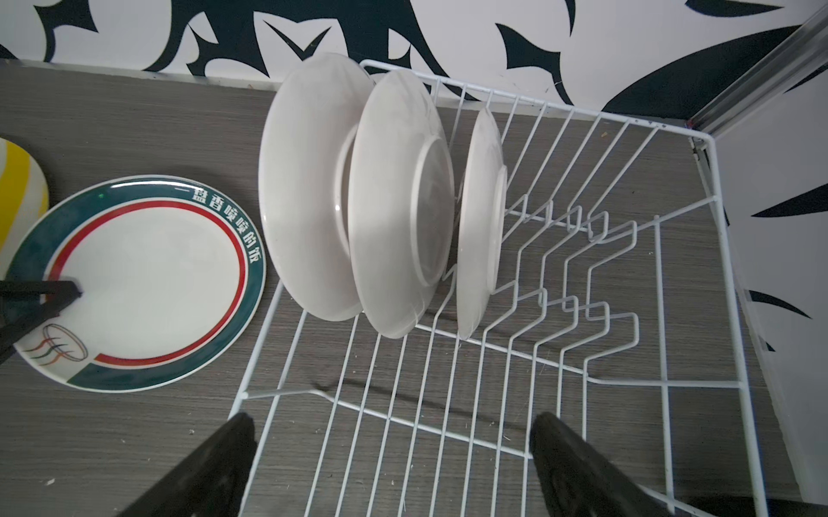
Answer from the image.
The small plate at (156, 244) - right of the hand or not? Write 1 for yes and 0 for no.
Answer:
0
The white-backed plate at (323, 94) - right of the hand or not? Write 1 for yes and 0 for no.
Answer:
0
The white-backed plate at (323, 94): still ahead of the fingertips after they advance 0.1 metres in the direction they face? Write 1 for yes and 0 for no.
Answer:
1
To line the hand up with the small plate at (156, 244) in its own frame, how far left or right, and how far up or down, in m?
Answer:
left 0.279 metres, then down 0.042 metres
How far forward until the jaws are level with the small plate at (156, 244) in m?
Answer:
0.235 metres
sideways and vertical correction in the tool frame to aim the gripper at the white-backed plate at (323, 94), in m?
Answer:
left 0.055 metres, then up 0.095 metres
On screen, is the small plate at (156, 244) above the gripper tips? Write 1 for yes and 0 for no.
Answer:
1
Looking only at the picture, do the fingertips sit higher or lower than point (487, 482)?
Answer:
higher
